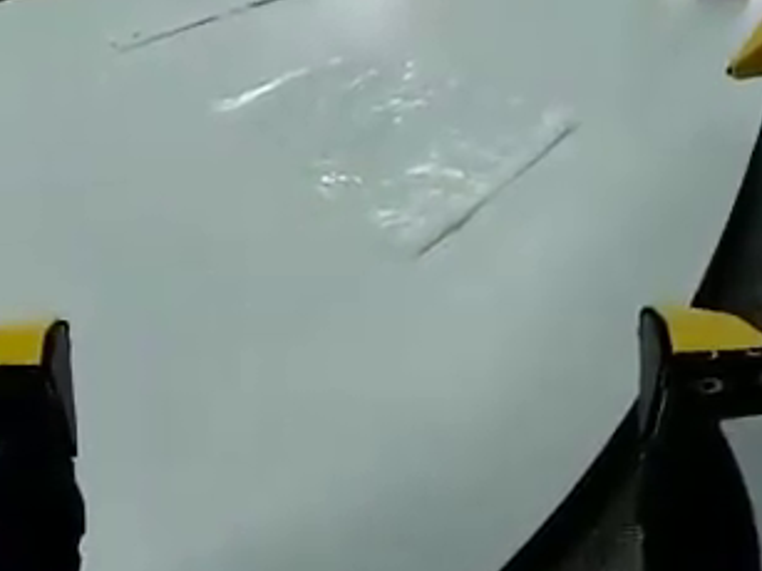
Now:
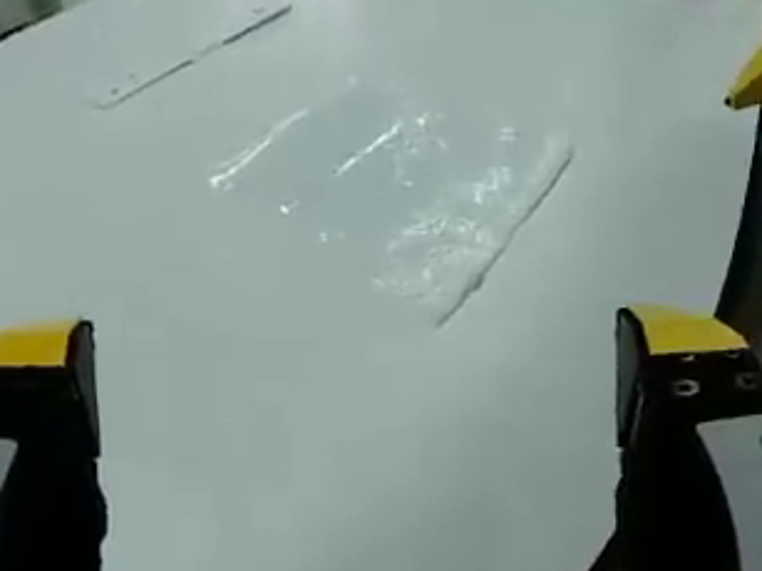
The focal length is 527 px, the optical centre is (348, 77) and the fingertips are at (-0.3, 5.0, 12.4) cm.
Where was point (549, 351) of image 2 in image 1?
[532, 292]
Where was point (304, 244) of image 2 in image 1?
[295, 180]
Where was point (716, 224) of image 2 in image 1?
[712, 195]
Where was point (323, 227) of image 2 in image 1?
[317, 166]
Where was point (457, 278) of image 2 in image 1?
[440, 218]
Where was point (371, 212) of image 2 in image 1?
[365, 157]
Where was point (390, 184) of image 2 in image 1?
[389, 135]
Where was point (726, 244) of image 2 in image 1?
[722, 212]
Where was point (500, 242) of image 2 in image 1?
[488, 191]
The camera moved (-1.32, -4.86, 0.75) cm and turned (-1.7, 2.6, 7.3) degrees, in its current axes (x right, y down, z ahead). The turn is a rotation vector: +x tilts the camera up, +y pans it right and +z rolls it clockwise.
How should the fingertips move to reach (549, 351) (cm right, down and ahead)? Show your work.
In image 1: (532, 292)
Lens distortion: too large to triangulate
Estimated depth ~ 21.7 cm
Right of the camera ~ 9.7 cm
Down from the camera ~ 13.2 cm
Offset = (right, down, depth) - fingertips = (9.7, 13.2, 21.7) - (-0.3, 5.0, 12.4) = (10.0, 8.2, 9.3) cm
Between the fingers? no
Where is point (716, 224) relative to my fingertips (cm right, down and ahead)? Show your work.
In image 1: (712, 195)
Lens distortion: too large to triangulate
Estimated depth ~ 25.1 cm
Right of the camera ~ 22.1 cm
Down from the camera ~ 8.8 cm
Offset = (right, down, depth) - fingertips = (22.1, 8.8, 25.1) - (-0.3, 5.0, 12.4) = (22.4, 3.8, 12.7) cm
Between the fingers? no
